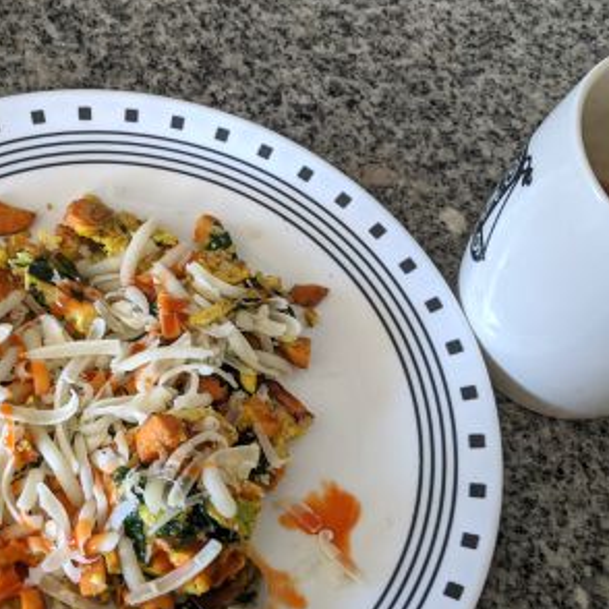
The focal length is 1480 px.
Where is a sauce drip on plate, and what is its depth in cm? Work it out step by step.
Pixel: (326, 516)
Endpoints: (293, 504), (355, 527)
Span in the image = √((355 − 293)² + (527 − 504)²) = 66 px
Real span ≈ 2.2 cm
Distance from the camera = focal length × real span ÷ span in the image = 1480 × 2.2 ÷ 66 = 49.3 cm
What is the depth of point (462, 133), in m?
0.602
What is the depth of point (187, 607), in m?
0.471
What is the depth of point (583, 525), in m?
0.525
